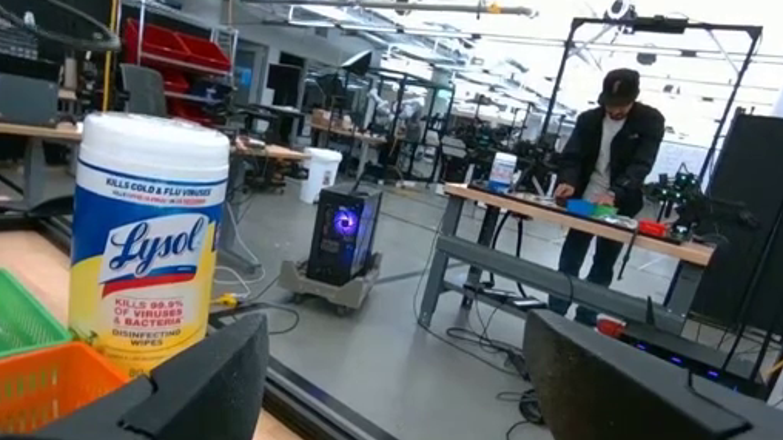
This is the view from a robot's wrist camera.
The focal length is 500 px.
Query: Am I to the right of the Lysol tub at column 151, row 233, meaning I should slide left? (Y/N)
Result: Y
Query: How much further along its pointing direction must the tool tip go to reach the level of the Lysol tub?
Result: approximately 22.3 cm
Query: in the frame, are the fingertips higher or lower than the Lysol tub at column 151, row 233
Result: lower
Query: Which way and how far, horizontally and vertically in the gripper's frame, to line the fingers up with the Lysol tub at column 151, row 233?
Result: left 14.3 cm and down 5.7 cm
